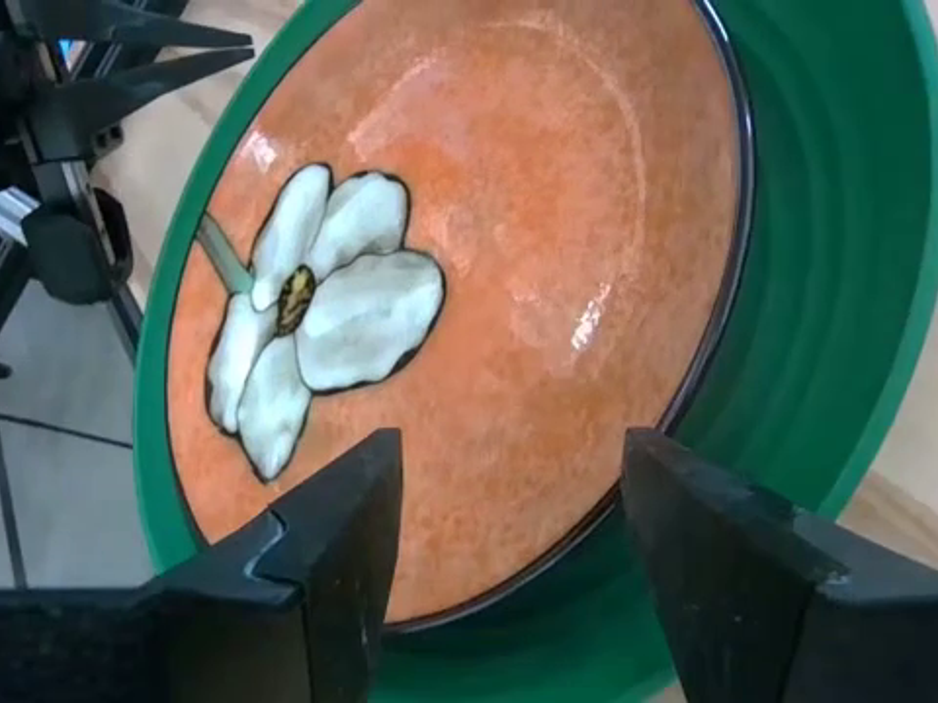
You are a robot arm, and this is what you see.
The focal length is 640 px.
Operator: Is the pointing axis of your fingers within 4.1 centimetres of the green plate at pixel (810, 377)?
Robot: no
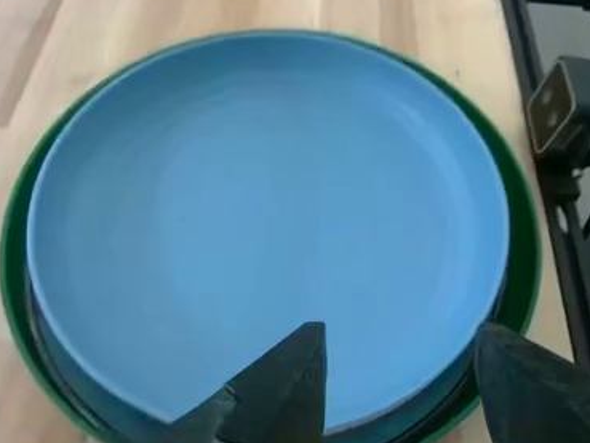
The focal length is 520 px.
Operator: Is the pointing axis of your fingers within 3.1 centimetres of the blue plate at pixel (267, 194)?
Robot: no
